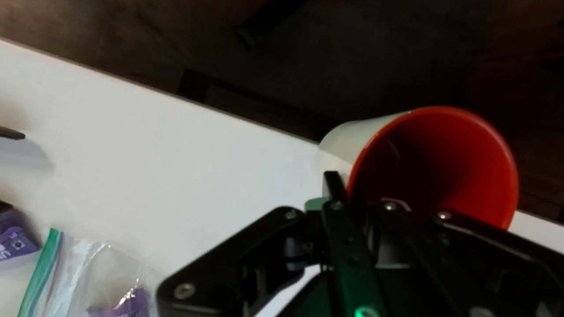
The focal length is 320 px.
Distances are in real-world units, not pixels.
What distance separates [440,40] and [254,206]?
112.0 centimetres

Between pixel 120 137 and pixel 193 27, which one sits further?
pixel 193 27

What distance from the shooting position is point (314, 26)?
111.6 centimetres

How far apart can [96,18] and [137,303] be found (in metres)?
1.06

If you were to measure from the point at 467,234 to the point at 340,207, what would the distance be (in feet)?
0.14

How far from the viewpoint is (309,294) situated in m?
0.09

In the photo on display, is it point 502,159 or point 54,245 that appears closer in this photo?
point 502,159

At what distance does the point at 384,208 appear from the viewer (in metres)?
0.13

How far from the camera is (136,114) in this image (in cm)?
29.6

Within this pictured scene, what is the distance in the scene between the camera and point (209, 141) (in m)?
0.31

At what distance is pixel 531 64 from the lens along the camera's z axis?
0.88 metres

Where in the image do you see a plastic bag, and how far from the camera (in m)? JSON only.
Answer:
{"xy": [110, 278], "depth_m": 0.320}

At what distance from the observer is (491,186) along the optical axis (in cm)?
16.5

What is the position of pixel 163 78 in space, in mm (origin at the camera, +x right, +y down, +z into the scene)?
(-412, -277, 1103)

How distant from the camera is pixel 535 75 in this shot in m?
0.86

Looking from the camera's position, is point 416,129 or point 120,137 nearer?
point 416,129

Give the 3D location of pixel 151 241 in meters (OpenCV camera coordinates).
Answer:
(-0.131, 0.081, 0.319)

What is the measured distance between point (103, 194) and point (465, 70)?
4.126ft
